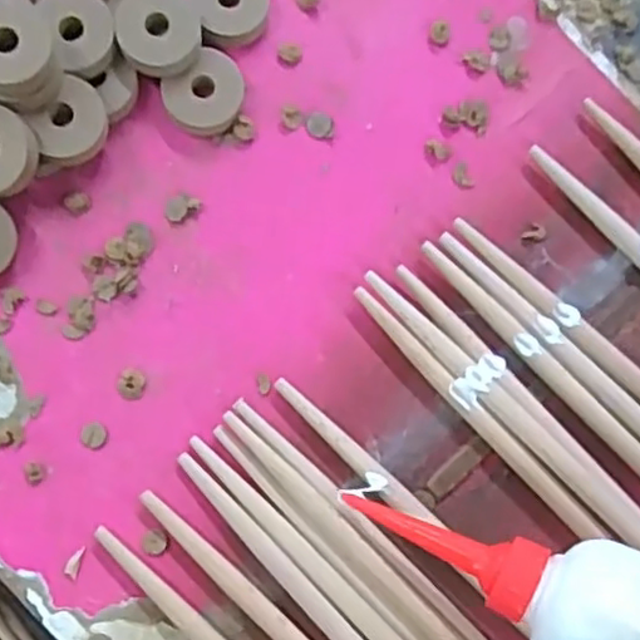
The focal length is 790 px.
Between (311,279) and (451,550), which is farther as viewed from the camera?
(311,279)

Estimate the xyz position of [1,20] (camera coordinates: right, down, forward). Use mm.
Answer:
(-123, -114, 319)

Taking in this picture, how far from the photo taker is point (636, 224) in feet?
1.225

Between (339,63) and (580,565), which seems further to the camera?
(339,63)

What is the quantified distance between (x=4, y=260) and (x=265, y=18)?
15.5cm

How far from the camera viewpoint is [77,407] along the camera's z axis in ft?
1.076

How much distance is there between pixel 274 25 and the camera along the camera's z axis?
36.9 centimetres

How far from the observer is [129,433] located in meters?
0.327

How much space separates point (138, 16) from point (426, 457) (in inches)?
8.70

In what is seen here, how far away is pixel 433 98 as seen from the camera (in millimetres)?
371

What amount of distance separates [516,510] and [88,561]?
0.608ft

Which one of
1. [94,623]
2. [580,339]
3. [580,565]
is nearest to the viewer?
[580,565]

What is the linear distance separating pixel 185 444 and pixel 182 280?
0.071 m

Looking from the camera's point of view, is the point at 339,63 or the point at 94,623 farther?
the point at 339,63

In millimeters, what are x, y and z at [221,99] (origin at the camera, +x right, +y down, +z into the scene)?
(-43, -93, 353)

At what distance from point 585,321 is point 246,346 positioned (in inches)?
5.81

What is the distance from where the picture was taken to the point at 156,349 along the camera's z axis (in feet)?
1.102

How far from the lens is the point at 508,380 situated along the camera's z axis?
1.108 ft

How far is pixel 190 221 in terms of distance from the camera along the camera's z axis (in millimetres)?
349

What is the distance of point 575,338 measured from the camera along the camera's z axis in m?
0.346

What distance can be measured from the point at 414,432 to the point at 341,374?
41 mm

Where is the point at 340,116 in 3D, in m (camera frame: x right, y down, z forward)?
(0.009, -0.089, 0.365)

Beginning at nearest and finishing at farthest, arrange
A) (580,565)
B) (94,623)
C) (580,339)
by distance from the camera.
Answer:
(580,565) → (94,623) → (580,339)
